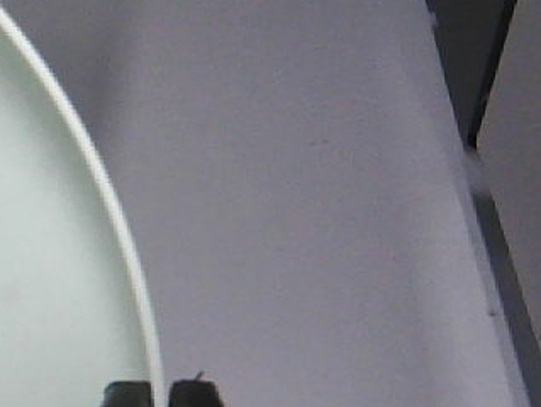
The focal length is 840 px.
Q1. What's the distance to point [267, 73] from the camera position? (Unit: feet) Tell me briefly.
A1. Close to 6.0 feet.

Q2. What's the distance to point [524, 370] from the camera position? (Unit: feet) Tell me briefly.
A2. Close to 4.3 feet.

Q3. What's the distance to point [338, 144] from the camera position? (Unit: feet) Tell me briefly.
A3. Close to 5.5 feet.

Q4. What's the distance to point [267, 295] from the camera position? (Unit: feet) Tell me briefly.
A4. Close to 4.5 feet.

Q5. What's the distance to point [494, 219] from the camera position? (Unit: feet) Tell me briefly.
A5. Close to 5.0 feet.

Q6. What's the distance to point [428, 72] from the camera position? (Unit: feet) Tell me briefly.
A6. Close to 6.1 feet.

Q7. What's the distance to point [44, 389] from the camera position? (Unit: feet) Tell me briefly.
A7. 0.5 feet.

